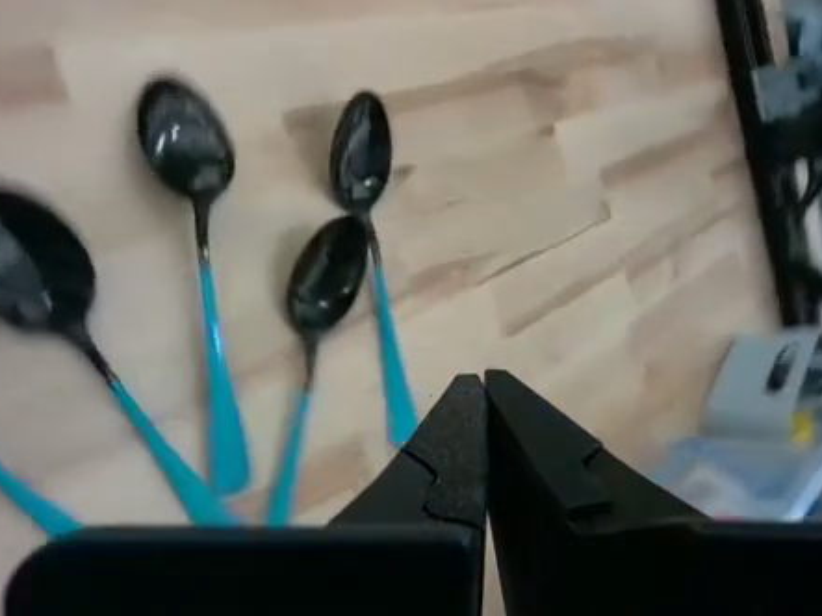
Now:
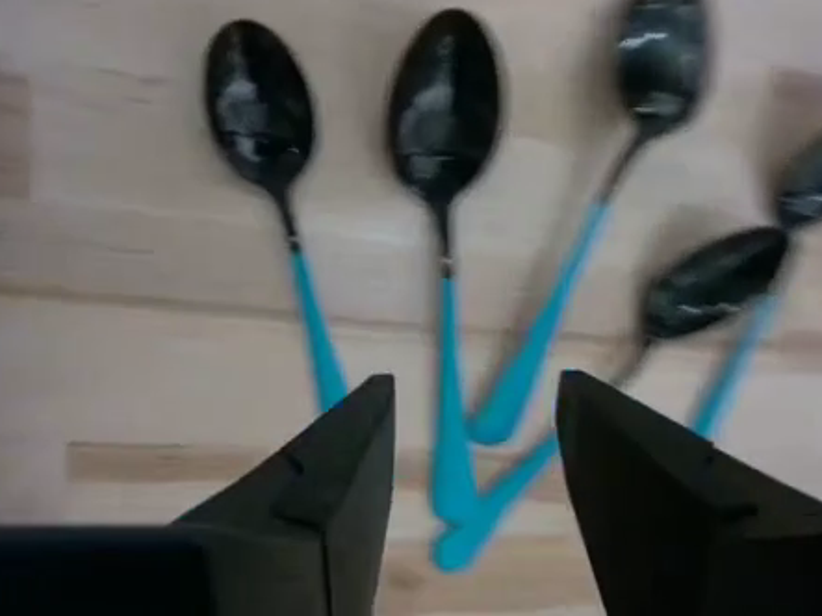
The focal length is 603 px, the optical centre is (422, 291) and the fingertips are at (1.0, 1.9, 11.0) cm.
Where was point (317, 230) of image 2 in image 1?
out of view
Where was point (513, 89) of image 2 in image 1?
[79, 221]
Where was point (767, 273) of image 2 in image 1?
[355, 249]
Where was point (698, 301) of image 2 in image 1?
[327, 293]
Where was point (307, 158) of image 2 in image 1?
out of view
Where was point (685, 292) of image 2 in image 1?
[314, 291]
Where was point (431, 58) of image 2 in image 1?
out of view
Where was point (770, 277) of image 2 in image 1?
[367, 250]
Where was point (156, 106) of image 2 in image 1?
out of view
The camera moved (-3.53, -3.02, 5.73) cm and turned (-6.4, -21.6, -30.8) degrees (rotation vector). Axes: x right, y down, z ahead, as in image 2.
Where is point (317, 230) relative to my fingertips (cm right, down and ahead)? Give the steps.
Same point in image 1: out of view, so can't triangulate
Estimated depth ≈ 21.8 cm
Right of the camera = (x - centre x) · depth / focal length = (317 - 422) · 21.8 / 603 = -3.8 cm
Down from the camera = (y - centre y) · depth / focal length = (230 - 291) · 21.8 / 603 = -2.2 cm
From the fingertips = (right, down, depth) - fingertips = (-3.8, -2.2, 21.8) - (1.0, 1.9, 11.0) = (-4.8, -4.1, 10.8) cm
Between the fingers? no
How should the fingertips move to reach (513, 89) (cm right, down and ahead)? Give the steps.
Same point in image 1: (79, 221)
Lens distortion: small
With the camera's turn undone = (79, 221) rotated by (6.4, 21.6, 30.8) degrees = (413, 68)
Shift in x = 413 - 513 = -100 px
Pixels from centre = 413 - 422 = -9 px
Depth = (focal length · move right - pixels from centre · move ahead) / shift = (603 · (-3.53) - (-9) · 5.73) / (-100) = (-2128.59 - (-51.57)) / (-100) = -2077.02 / (-100) = 20.8 cm
Right of the camera = (x - centre x) · depth / focal length = (513 - 422) · 20.8 / 603 = 3.1 cm
Down from the camera = (y - centre y) · depth / focal length = (89 - 291) · 20.8 / 603 = -7.0 cm
From the fingertips = (right, down, depth) - fingertips = (3.1, -7.0, 20.8) - (1.0, 1.9, 11.0) = (2.1, -8.9, 9.8) cm
Between the fingers? no
